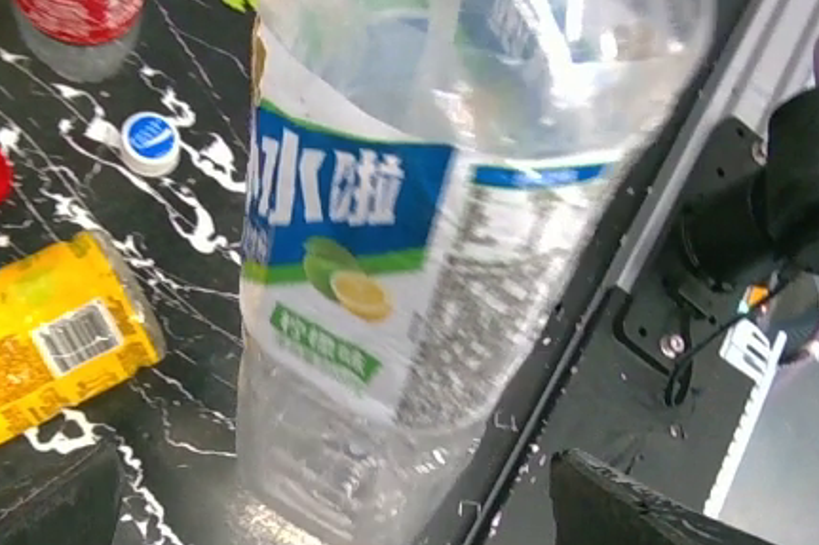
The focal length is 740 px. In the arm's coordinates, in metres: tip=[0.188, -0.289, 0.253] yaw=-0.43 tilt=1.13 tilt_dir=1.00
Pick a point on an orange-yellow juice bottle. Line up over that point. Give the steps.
Orange-yellow juice bottle: at (38, 337)
Spot straight below the gripper: (281, 482)
Gap right in the image ~ -0.076 m
Gap up in the image ~ 0.067 m
Image right, in the arm's axes = (cos(yaw), sin(yaw)) = (cos(-0.43), sin(-0.43)) = (0.909, -0.417)
Image up, in the arm's axes = (-sin(yaw), cos(yaw)) = (0.417, 0.909)
Move = gap right * image right + gap up * image up = -0.076 * (0.909, -0.417) + 0.067 * (0.417, 0.909) = (-0.041, 0.093) m
New position = tip + move = (0.188, -0.289) + (-0.041, 0.093) = (0.147, -0.196) m
Length of the move = sqrt((-0.041)**2 + 0.093**2) = 0.102 m
Lined up before the move (within 0.02 m)? 0.102 >= 0.02, so no
